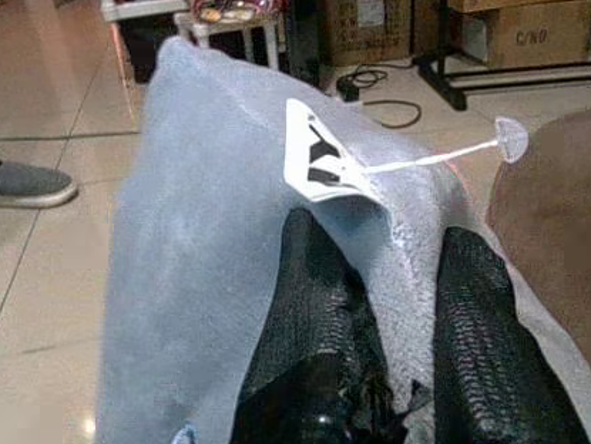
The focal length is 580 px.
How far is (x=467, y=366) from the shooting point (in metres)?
0.060

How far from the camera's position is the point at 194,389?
12.8 centimetres

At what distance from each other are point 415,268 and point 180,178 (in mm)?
102

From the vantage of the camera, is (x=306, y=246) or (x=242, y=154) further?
(x=242, y=154)

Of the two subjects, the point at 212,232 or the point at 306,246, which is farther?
the point at 212,232

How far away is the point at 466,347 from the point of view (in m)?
0.062

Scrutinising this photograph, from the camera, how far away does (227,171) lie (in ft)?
0.439

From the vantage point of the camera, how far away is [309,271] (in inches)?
2.77

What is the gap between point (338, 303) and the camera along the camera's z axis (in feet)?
0.215

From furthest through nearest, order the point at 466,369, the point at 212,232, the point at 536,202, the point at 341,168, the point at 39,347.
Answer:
the point at 39,347
the point at 536,202
the point at 212,232
the point at 341,168
the point at 466,369

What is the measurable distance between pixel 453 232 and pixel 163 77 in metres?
0.161

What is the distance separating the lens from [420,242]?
73 mm

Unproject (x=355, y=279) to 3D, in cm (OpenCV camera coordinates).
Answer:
(0.7, 0.7, 7.1)

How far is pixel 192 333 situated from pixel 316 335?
73 mm

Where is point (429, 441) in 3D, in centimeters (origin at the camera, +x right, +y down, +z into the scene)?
(1.5, 2.4, 6.5)

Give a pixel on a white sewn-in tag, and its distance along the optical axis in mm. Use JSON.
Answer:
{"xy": [315, 161], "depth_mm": 87}

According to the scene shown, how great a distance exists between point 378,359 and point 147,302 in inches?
3.92

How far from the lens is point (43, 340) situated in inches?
37.36
